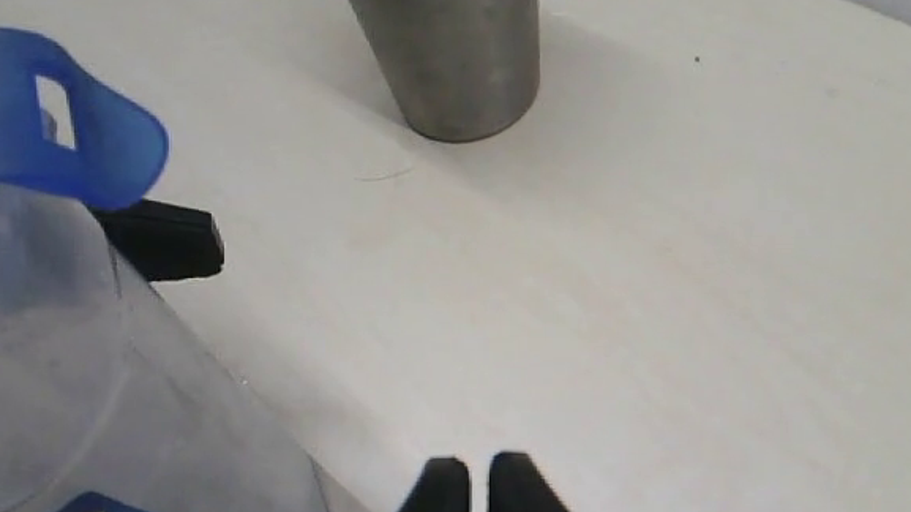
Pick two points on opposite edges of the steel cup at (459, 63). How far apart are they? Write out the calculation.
Physical size ≈ 6.2 cm
Edge pixels: (378, 63), (539, 63)
Size in the image = 539 − 378 = 161 px
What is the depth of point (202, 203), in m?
0.325
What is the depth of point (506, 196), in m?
0.297
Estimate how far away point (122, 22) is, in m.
0.396
